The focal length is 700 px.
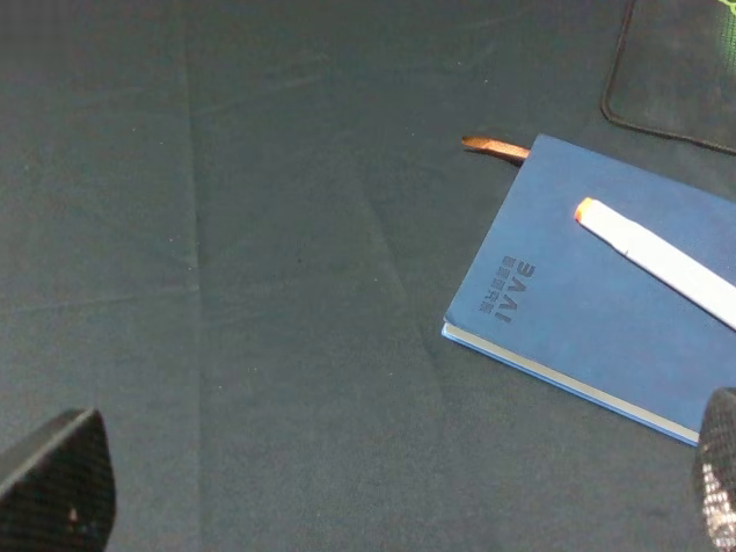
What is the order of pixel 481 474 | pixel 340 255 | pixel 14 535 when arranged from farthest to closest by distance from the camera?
pixel 340 255 → pixel 481 474 → pixel 14 535

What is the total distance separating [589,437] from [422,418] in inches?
3.35

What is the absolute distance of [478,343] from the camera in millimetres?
376

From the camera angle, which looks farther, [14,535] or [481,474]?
[481,474]

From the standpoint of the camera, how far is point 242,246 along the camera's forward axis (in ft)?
1.389

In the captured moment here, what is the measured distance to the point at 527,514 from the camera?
341 millimetres

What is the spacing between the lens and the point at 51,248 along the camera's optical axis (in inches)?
16.67

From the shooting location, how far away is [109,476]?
9.7cm

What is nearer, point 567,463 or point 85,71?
point 567,463

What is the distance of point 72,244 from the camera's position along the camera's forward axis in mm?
425

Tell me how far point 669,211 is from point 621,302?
7.4cm

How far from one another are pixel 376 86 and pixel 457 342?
20.5 centimetres

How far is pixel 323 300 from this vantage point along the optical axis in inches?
15.86

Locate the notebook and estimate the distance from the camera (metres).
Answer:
(577,322), 0.375 metres

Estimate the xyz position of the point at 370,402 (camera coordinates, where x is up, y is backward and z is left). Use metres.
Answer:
(-0.067, -0.370, -0.001)

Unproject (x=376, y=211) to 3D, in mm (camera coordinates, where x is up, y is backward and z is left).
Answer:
(40, -436, -5)

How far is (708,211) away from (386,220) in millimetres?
190

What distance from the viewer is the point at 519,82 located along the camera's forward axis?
494 mm
